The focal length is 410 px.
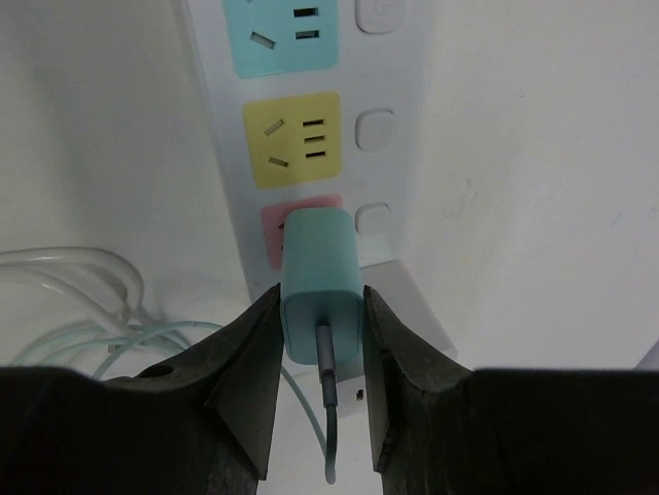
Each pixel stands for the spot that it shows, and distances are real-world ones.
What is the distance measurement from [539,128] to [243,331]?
0.619ft

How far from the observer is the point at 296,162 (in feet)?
0.520

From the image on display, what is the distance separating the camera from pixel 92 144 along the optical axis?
155 millimetres

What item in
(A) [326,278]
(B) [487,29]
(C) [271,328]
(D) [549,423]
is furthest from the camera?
(B) [487,29]

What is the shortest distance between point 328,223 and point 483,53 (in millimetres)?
104

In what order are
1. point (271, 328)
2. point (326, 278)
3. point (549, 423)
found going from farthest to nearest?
1. point (326, 278)
2. point (271, 328)
3. point (549, 423)

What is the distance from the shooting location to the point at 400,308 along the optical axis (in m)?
0.185

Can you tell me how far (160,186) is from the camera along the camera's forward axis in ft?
0.569

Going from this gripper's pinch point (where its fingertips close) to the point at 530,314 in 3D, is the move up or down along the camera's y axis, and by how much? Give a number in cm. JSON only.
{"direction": "down", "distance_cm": 3.7}

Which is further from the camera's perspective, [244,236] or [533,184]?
[533,184]

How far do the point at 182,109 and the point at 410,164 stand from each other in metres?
0.102

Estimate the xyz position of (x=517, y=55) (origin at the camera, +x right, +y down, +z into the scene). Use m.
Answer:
(0.081, -0.086, 0.182)

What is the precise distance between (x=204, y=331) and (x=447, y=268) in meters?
0.154

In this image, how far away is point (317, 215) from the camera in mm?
160

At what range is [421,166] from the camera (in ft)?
0.672

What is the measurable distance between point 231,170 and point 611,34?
0.186 m

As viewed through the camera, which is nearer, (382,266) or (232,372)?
(232,372)

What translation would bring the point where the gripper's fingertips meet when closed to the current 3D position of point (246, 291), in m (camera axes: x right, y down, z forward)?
(-0.045, 0.007, 0.075)

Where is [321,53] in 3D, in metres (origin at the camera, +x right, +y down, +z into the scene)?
(-0.005, -0.065, 0.137)

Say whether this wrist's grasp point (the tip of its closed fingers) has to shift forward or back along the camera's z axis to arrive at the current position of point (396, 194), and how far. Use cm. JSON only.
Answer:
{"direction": "forward", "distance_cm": 4.7}

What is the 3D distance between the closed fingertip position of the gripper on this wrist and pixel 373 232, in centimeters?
5.8

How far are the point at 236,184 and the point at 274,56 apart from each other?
0.050 meters

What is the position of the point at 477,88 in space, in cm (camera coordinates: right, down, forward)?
(6.5, -7.3, 18.6)

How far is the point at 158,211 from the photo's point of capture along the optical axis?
0.180 m

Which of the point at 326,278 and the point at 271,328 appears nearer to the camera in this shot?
the point at 271,328

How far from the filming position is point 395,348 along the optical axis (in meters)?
0.089

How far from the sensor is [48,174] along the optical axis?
0.518ft
